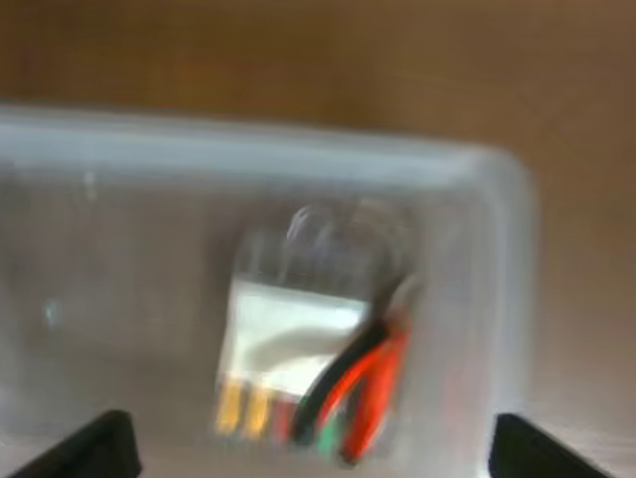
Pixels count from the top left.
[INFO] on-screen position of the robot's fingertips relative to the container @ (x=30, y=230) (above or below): below
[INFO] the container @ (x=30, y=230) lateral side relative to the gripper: left
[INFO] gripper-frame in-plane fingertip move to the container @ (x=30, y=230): left 154 millimeters, down 33 millimeters
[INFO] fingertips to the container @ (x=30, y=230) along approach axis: 183 millimeters
